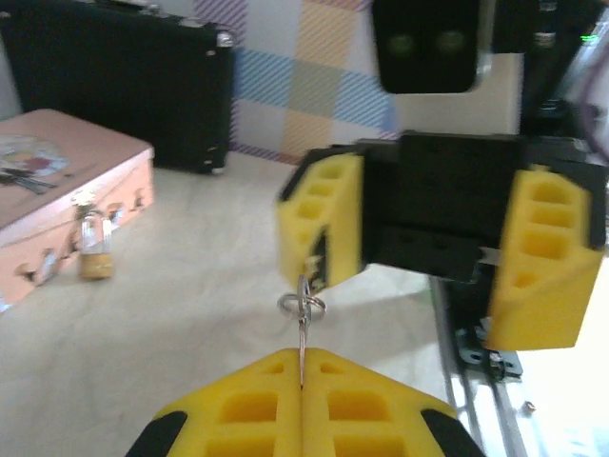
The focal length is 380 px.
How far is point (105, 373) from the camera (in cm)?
32.2
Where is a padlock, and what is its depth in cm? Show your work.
Location: (96, 264)
Edge pixels: (82, 245), (109, 245)
Size in pixels = 109 − 82 = 27 px
True size ≈ 2.9 cm
Depth = focal length × true size / size in pixels = 380 × 2.9 / 27 = 40.8 cm
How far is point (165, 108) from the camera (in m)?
0.522
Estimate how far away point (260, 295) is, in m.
0.422
